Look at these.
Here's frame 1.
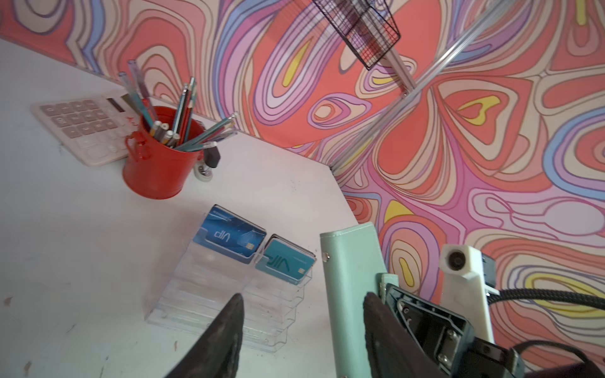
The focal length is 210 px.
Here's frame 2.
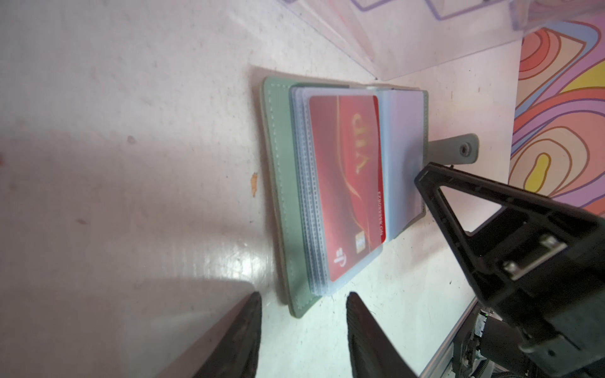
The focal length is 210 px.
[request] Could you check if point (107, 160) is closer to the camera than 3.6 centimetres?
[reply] No
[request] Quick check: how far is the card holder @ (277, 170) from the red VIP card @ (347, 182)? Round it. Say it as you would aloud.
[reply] Four centimetres
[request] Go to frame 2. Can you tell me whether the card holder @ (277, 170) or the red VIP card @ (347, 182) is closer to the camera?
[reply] The card holder
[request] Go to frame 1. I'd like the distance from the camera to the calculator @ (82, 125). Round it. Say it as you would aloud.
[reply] Thirty-four centimetres
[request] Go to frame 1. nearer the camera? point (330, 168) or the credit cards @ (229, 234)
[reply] The credit cards @ (229, 234)
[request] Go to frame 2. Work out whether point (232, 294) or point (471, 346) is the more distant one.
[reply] Point (471, 346)
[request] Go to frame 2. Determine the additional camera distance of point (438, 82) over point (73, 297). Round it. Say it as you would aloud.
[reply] Fifteen centimetres
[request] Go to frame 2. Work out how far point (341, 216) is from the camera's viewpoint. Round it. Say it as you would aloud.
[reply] Twelve centimetres
